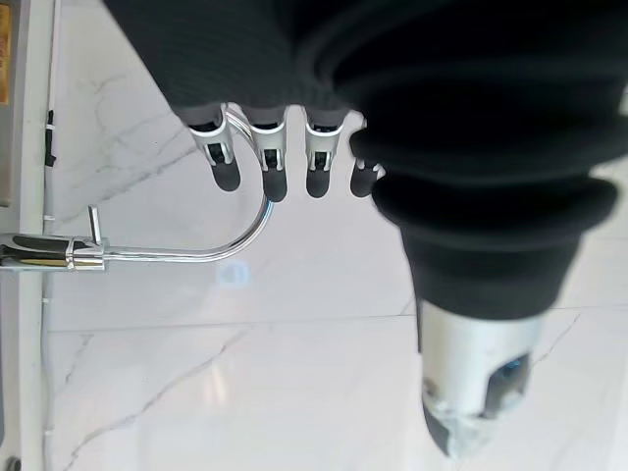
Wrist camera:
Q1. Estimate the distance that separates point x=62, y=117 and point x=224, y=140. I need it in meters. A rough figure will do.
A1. A straight line from point x=62, y=117 to point x=224, y=140 would be 0.45 m long.

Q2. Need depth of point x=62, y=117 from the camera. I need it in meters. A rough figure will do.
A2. Measured from the camera, point x=62, y=117 is 0.41 m away.

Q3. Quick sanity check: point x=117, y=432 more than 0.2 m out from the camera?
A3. yes

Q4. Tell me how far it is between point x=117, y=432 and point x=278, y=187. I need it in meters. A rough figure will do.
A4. The actual distance between point x=117, y=432 and point x=278, y=187 is close to 0.52 m.

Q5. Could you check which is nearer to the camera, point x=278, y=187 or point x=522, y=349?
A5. Depth-wise, of point x=278, y=187 and point x=522, y=349, the nearer is point x=522, y=349.

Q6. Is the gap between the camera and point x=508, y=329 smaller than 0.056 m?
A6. no

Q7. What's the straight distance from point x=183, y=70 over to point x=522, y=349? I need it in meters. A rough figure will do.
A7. In the real scene, point x=183, y=70 and point x=522, y=349 are separated by 0.11 m, point to point.

